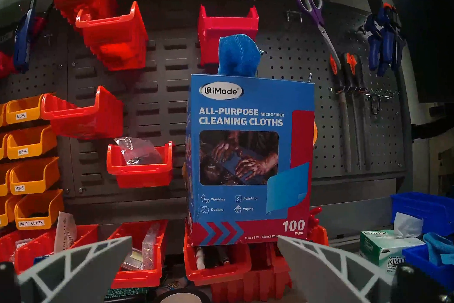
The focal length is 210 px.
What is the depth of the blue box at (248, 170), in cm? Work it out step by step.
Actual size ≈ 23.2 cm
Edges: (248, 242), (250, 77)
Apparent size = sqrt((250 - 248)^2 + (242 - 77)^2) = 165 px
Depth = focal length * actual size / apparent size = 210 * 23.2 / 165 = 29.5 cm
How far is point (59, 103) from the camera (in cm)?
34.7
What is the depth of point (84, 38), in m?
0.320
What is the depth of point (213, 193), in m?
0.292
